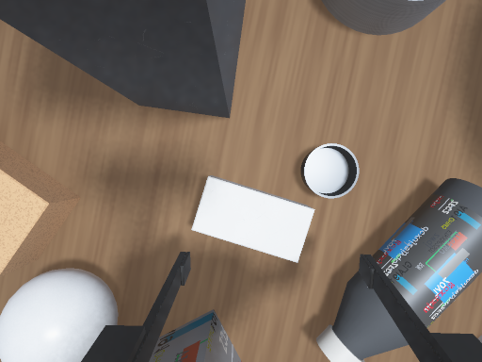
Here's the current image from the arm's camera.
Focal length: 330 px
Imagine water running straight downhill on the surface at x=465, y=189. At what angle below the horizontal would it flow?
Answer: 60°
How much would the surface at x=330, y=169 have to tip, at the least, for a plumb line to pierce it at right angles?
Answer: 0°
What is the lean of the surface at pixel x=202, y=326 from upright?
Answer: 0°
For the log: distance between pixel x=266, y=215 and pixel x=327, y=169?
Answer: 58 mm
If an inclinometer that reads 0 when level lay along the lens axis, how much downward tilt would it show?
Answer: 88°
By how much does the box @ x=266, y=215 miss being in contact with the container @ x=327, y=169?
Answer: 10 mm
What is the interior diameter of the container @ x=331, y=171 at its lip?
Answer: 34 mm
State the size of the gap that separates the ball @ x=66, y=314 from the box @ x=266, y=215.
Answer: 67 mm
